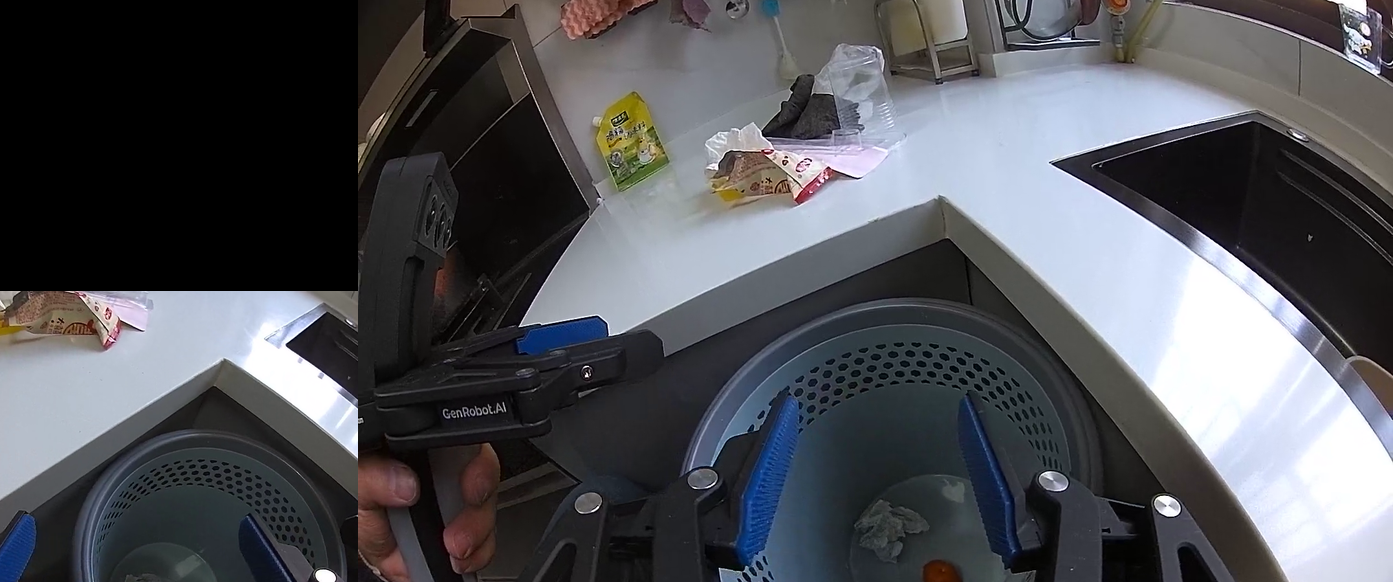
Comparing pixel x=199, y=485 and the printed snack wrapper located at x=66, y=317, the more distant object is pixel x=199, y=485.
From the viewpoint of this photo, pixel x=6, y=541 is 82 mm away.
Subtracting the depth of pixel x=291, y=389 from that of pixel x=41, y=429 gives -112 mm.
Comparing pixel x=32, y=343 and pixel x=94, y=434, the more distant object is pixel x=32, y=343.
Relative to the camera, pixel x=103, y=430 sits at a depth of 191 mm.
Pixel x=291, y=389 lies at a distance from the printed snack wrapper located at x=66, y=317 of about 233 mm.
